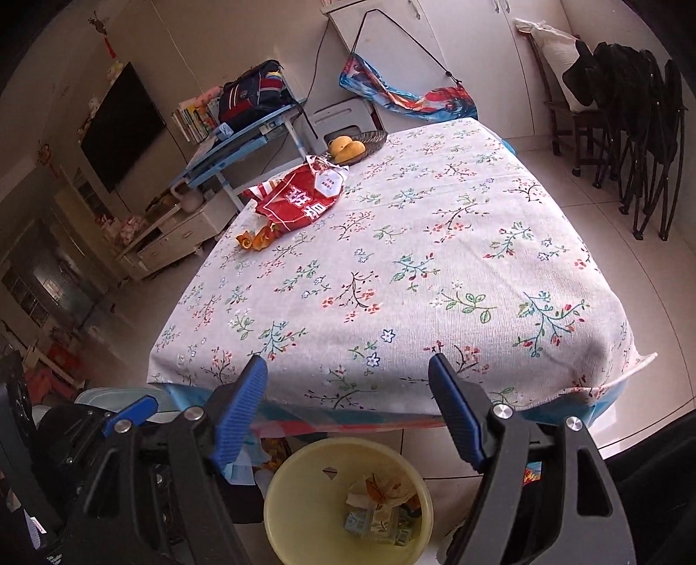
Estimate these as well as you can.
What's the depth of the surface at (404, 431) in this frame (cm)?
~50.6 centimeters.
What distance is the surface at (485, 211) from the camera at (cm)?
~21.6 centimeters.
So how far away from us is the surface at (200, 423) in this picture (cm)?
~6.4 centimeters.
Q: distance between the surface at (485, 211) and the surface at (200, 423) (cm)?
~25.4 centimeters.
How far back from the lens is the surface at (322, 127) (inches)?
~45.8 inches.
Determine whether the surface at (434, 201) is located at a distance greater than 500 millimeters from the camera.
No.
